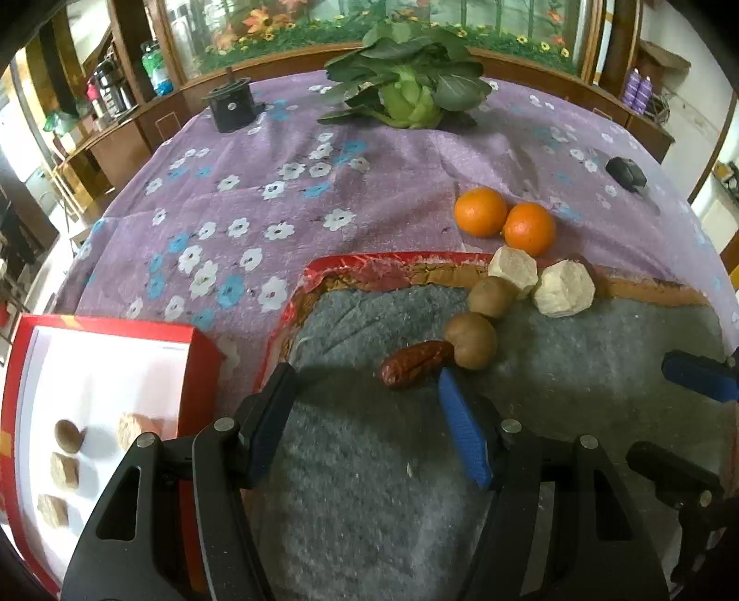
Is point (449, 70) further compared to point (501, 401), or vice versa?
point (449, 70)

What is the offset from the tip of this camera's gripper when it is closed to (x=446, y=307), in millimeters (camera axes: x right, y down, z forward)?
(40, -32, 6)

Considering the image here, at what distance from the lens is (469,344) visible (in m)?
0.110

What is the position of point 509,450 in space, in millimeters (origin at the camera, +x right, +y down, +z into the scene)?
(39, 41, 64)

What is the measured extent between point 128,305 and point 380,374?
0.195m

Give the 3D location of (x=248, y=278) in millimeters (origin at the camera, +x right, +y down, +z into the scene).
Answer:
(-72, -14, 163)

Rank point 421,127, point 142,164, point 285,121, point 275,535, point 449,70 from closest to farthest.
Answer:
point 275,535, point 449,70, point 421,127, point 285,121, point 142,164

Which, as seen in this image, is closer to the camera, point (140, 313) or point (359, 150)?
point (140, 313)

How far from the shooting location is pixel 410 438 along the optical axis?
4.32 inches

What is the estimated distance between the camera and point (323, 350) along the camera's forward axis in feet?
0.422

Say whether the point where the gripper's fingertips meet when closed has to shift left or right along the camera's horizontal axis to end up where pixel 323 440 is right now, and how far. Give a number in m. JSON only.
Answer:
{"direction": "left", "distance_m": 0.018}

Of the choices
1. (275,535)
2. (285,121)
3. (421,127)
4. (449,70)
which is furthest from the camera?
(285,121)

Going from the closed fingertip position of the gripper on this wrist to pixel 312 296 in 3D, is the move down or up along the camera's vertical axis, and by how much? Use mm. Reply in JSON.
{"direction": "up", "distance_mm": 38}

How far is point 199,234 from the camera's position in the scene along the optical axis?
0.623 feet

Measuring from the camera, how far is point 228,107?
0.266 meters

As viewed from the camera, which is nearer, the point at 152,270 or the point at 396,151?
the point at 152,270

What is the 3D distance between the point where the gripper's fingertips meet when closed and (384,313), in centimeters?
3.1

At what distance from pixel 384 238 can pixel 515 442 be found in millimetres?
132

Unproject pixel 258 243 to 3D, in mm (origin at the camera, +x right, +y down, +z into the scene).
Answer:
(-72, -39, 177)

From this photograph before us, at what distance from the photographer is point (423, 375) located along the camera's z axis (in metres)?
0.115

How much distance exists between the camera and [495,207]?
150 millimetres

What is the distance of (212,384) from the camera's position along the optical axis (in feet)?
0.408

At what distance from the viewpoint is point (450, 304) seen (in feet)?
0.451

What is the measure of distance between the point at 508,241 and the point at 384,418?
0.399ft

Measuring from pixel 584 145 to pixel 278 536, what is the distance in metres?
0.489

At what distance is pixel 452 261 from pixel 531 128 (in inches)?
11.28

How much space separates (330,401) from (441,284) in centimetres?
7.8
